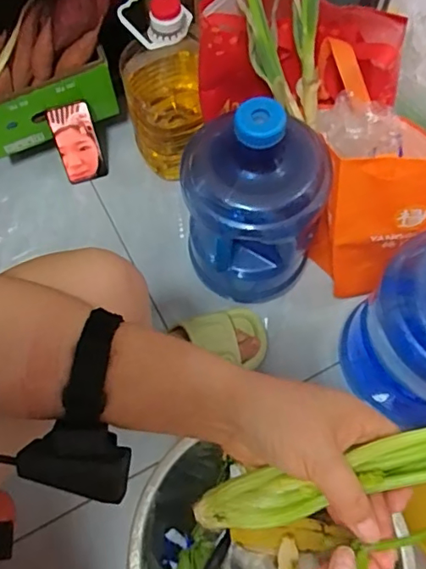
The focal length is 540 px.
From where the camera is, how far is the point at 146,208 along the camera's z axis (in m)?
1.044

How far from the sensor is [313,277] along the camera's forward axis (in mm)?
933

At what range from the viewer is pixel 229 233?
0.709 m

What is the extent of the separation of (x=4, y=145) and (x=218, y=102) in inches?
16.35

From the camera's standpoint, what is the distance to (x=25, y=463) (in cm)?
35.4

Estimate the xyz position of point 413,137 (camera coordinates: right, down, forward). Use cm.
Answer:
(27.1, -20.1, 73.9)

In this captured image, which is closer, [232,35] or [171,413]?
[171,413]

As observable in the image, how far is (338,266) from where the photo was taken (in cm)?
85.0

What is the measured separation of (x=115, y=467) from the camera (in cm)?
35.8

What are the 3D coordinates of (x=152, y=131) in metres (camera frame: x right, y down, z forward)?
(-0.105, -0.266, 0.909)

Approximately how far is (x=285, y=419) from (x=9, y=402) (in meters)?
0.181

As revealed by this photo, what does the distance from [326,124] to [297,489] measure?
1.736 feet

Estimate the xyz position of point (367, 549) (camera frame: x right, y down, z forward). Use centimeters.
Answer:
(8.9, 15.3, 34.3)

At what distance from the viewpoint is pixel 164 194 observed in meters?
1.042

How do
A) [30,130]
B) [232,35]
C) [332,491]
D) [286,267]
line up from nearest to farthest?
1. [332,491]
2. [232,35]
3. [286,267]
4. [30,130]

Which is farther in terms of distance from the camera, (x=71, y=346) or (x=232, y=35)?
(x=232, y=35)

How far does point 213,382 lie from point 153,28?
59.8cm

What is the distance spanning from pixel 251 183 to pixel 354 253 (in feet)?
0.797

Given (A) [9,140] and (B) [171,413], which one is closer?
(B) [171,413]

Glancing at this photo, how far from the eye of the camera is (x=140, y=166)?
3.446 ft

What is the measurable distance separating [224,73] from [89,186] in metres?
0.398

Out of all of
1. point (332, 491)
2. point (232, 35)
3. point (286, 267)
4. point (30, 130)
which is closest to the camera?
point (332, 491)

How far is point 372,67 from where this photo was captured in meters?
0.720
